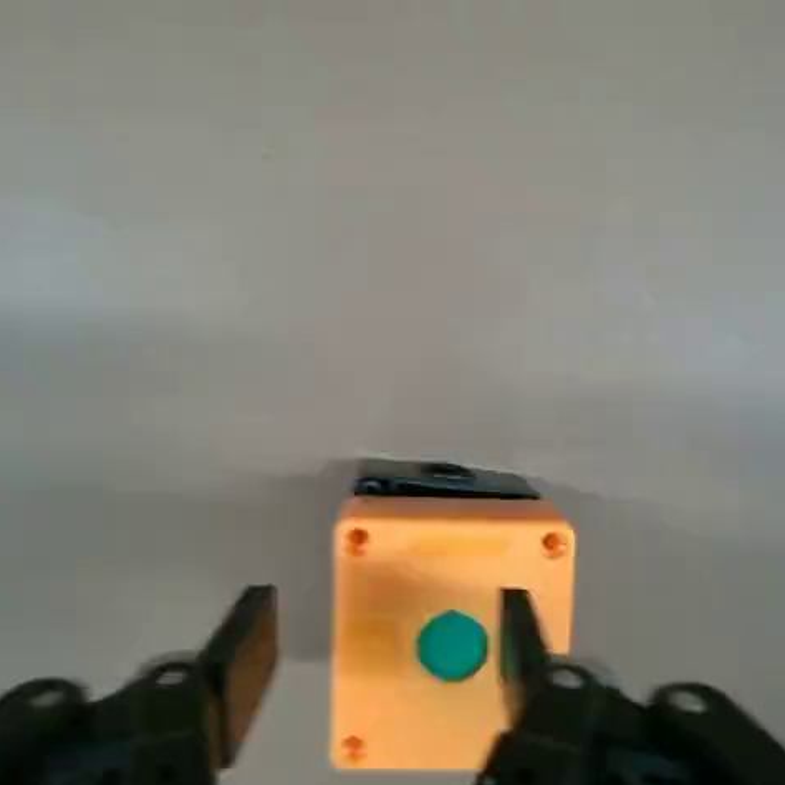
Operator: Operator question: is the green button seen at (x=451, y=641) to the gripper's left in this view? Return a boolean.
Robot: false
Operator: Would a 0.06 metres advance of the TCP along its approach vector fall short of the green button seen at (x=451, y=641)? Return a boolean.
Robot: false
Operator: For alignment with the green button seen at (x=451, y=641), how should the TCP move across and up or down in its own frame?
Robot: right: 0.016 metres, down: 0.022 metres
